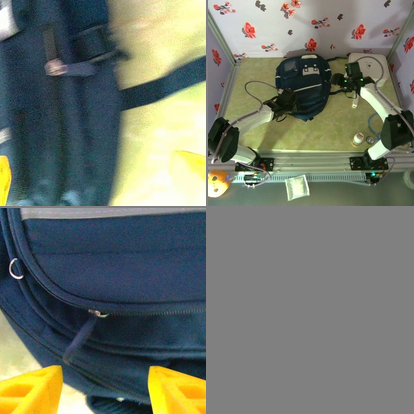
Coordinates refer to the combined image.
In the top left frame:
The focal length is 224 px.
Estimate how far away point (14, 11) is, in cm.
22.0
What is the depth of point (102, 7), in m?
0.222
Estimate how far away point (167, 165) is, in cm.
23.5
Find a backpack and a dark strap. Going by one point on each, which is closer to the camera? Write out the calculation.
Backpack: at (14, 105), depth ≈ 18.8 cm
Dark strap: at (192, 76), depth ≈ 22.1 cm
Compare the depths: 18.8 < 22.1
Closer: backpack
